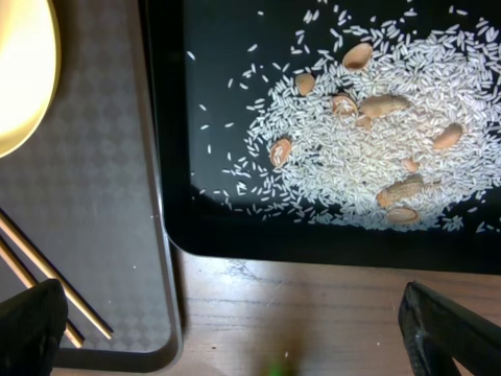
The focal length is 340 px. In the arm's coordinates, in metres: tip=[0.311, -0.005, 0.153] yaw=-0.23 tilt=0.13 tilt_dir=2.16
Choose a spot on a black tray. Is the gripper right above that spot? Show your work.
Black tray: pixel (218, 27)
Where the gripper would land: (251, 160)
Gap right in the image ≈ -0.023 m
Gap up in the image ≈ 0.088 m
Image right, in the arm's axes = (cos(yaw), sin(yaw)) = (cos(-0.23), sin(-0.23)) = (0.974, -0.228)
Image up, in the arm's axes = (-sin(yaw), cos(yaw)) = (0.228, 0.974)
Move = gap right × image right + gap up × image up = -0.023 × (0.974, -0.228) + 0.088 × (0.228, 0.974) = (-0.002, 0.091) m
Target = tip + move = (0.311, -0.005) + (-0.002, 0.091) = (0.309, 0.086) m
Length of the move = √((-0.002)² + 0.091²) = 0.091 m
Lined up (within 0.02 m)? 0.091 ≥ 0.02, so no
